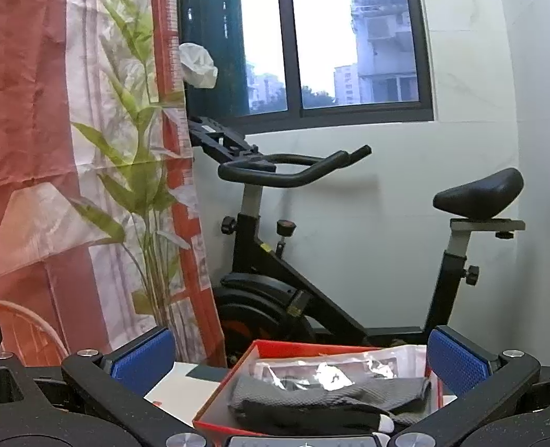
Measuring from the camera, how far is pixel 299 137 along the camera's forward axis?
130.5 centimetres

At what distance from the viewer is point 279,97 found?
145.7 cm

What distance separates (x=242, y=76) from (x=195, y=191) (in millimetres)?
727

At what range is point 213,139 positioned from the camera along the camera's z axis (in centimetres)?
107.3

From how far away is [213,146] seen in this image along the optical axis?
3.263 ft

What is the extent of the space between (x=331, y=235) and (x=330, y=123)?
402 millimetres

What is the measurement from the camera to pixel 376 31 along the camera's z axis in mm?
1268

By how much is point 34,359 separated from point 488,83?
1.35 m

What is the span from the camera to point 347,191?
1.28 metres

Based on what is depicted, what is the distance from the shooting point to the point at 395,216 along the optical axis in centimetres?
123.6

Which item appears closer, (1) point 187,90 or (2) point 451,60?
(2) point 451,60

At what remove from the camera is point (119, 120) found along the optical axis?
0.73m

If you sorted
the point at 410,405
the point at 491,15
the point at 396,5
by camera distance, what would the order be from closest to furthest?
the point at 410,405 < the point at 491,15 < the point at 396,5

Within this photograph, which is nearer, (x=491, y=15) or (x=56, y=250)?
(x=56, y=250)

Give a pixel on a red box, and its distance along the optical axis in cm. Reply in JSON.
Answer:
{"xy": [236, 374], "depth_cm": 56.1}

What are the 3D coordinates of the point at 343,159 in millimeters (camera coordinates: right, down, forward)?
(141, -132, 792)

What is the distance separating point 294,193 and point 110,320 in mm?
812

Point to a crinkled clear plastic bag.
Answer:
[325, 367]

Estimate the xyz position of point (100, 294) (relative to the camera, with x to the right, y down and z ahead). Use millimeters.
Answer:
(-333, 130, 678)
